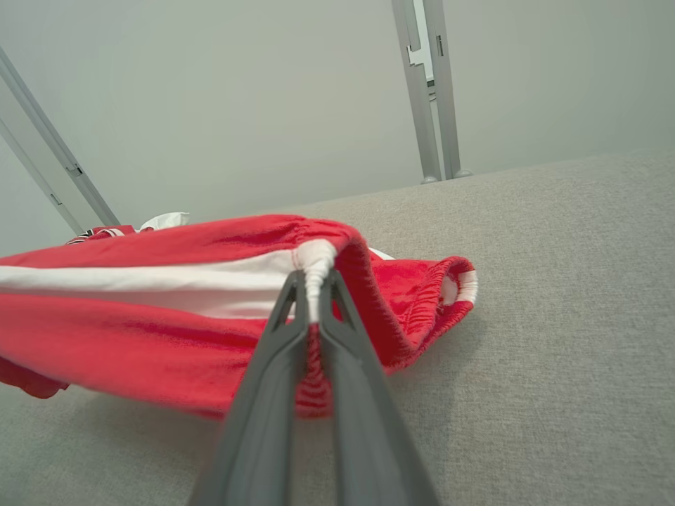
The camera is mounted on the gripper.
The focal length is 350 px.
> Point (671, 166) is how far from point (104, 157) (centimeters)? Tell me briefly.
They're about 116.7 cm apart.
> Estimate depth: point (136, 339). Use centimeters. Tell me briefly.
About 13.5 cm.
> How far into the scene is point (160, 22), counting from the camera (centimeters)? Tell me briefly.
Somewhere near 69.4 cm.
> If I'm looking through this camera, how far away is point (671, 166) (centimeters)? Tell me briefly.
That's 35.3 cm.
